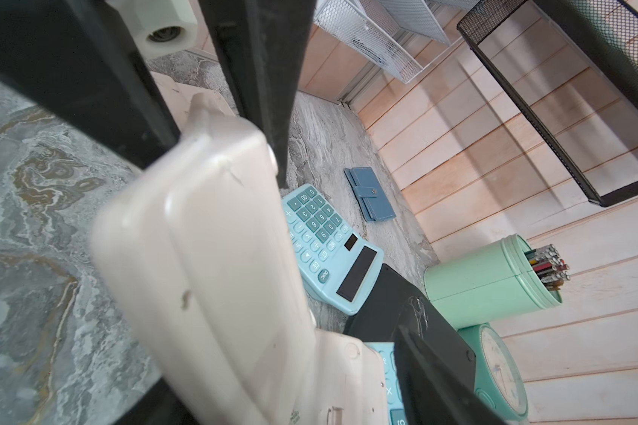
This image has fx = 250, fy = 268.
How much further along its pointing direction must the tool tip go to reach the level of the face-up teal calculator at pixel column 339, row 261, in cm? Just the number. 18.5
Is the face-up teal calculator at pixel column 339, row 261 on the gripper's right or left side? right
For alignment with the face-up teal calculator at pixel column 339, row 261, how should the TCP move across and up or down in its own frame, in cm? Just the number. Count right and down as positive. 3.3, 11.7
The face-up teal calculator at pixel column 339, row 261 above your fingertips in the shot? yes
